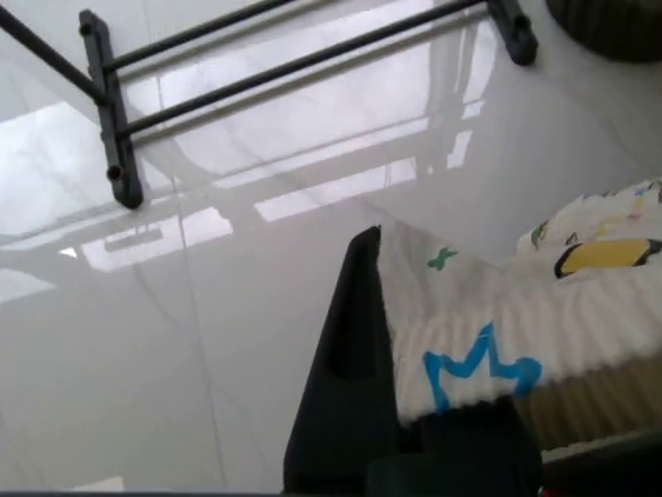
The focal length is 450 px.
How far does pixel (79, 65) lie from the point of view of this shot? 870 mm.
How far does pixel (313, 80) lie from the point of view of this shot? 789 mm.
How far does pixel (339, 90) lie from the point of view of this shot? 778 mm.
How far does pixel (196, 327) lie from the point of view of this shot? 722 mm.
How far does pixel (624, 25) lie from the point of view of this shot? 626 mm.
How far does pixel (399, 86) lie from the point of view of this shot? 764 mm.
